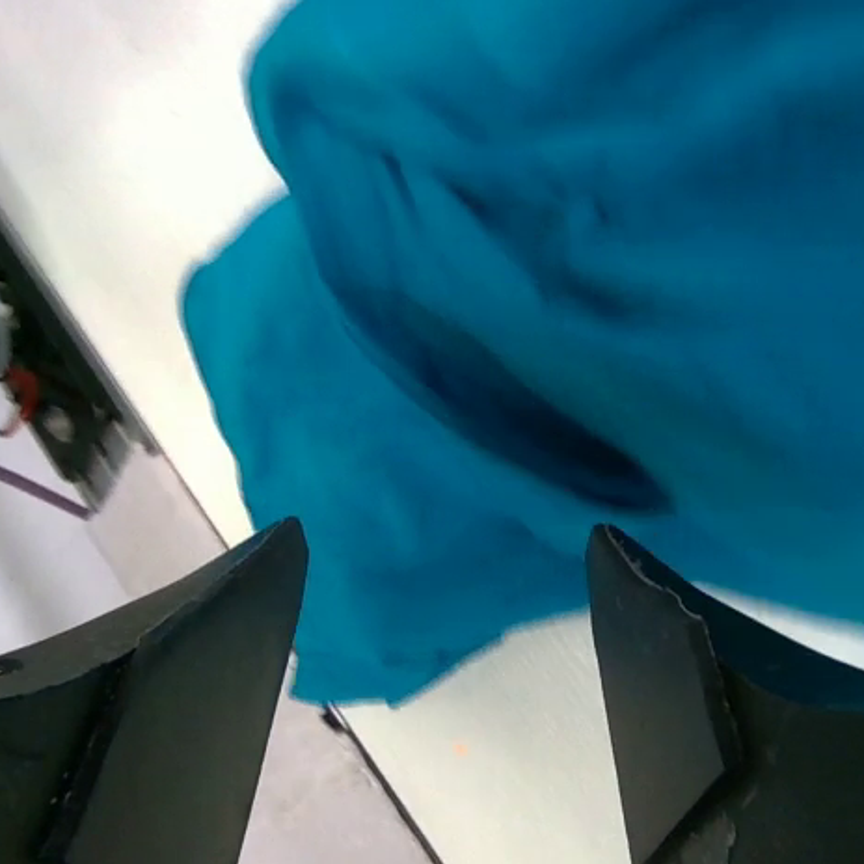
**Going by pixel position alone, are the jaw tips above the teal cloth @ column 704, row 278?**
no

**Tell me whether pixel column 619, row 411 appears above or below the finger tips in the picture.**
above

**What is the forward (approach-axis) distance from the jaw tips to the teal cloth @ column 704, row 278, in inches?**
about 1.6 in

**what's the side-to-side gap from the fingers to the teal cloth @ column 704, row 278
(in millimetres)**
right by 52 mm

